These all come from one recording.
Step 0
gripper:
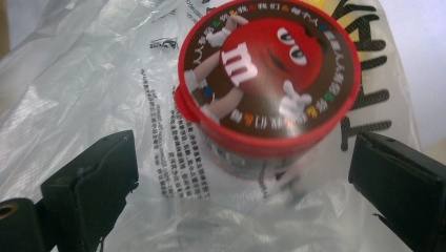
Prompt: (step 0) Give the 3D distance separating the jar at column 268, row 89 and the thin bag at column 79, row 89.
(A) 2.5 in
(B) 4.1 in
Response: B

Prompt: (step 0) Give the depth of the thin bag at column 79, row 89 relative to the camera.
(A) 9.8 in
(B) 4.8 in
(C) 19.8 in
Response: B

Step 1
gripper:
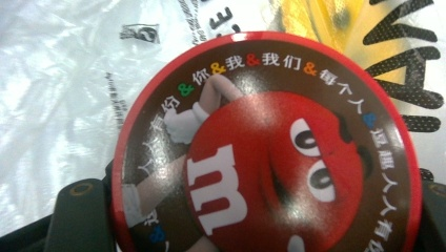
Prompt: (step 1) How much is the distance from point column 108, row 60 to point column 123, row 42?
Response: 0.5 in

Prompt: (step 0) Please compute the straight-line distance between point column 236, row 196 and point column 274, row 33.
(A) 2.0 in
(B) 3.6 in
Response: B

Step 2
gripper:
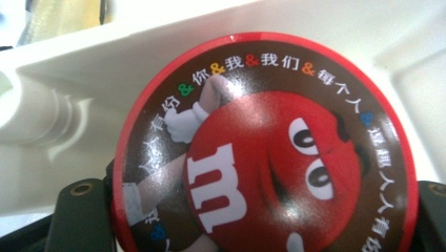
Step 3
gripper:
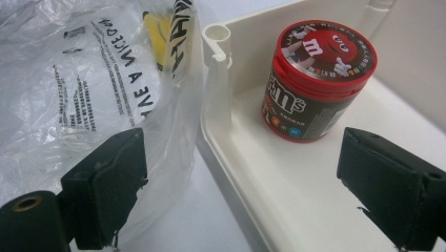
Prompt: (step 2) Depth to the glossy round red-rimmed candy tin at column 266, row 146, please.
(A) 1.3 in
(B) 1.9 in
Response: B

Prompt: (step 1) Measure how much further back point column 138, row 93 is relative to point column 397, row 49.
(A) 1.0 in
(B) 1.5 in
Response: B

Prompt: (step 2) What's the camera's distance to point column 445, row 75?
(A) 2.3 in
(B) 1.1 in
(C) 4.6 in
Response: C

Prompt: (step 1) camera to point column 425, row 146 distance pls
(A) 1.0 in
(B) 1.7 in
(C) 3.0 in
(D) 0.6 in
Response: C

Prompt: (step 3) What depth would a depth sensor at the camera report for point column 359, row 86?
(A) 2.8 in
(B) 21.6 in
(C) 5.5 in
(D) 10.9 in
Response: C

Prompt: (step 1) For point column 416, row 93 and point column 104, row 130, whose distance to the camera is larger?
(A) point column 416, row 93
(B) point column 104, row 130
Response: B

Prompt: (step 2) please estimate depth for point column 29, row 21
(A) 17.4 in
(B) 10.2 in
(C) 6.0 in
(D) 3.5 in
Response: D

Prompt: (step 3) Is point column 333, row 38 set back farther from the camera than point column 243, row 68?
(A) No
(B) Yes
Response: A

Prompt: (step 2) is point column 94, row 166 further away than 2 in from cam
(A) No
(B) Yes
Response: B

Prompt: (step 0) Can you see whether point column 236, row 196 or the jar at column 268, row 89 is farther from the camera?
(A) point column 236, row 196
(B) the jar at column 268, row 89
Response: A

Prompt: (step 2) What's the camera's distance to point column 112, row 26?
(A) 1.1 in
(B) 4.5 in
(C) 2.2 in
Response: C

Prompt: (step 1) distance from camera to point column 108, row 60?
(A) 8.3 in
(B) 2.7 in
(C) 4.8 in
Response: C

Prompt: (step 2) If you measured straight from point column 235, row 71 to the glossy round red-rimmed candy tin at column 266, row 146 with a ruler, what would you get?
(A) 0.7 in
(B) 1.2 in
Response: A

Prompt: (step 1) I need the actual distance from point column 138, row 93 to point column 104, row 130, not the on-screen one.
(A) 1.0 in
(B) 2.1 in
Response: A

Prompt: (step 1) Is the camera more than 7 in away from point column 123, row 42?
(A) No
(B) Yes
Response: A

